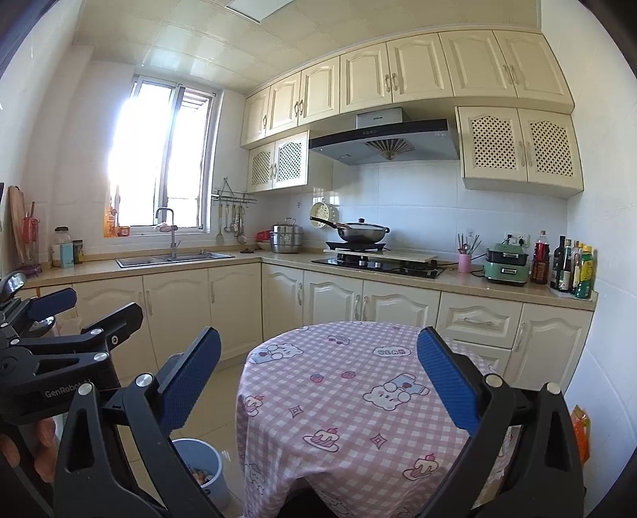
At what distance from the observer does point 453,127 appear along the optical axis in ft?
3.87

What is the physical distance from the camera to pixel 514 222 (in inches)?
45.91

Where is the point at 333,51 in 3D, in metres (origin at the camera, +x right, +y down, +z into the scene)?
(0.118, -1.561, 1.356)

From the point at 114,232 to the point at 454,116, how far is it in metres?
2.44

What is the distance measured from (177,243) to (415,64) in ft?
6.79

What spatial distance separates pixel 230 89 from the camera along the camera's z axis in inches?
74.03

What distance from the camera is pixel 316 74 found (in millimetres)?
1497

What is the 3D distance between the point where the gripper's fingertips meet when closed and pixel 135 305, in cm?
12.1

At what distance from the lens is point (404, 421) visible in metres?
0.31

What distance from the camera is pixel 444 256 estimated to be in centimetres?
148.6

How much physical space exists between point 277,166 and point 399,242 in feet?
3.86

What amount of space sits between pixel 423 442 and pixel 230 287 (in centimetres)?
148.7

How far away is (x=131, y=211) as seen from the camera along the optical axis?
4.923ft

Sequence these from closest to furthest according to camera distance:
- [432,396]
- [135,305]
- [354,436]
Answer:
[135,305]
[354,436]
[432,396]

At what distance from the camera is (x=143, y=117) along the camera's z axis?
4.646 feet

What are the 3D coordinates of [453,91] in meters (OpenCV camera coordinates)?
(0.741, -0.914, 0.952)

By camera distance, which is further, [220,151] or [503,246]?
[220,151]

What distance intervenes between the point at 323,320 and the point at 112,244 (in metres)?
1.59

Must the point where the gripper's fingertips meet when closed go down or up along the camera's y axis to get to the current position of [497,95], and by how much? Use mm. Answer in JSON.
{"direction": "up", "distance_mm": 898}

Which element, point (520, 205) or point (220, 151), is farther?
point (220, 151)

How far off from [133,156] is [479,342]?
257.4 centimetres

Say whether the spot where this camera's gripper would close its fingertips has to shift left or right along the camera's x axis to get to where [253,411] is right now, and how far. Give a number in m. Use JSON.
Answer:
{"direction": "left", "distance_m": 0.107}

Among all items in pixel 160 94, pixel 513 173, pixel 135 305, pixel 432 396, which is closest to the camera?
pixel 135 305

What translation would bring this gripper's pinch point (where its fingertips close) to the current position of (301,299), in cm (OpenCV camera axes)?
(-10.3, 21.9, 140.8)

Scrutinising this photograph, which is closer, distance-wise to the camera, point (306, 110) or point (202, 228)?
point (306, 110)

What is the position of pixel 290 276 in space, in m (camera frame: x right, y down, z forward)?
(-0.173, 0.110, 1.576)

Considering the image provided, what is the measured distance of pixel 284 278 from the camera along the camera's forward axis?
162.0 centimetres
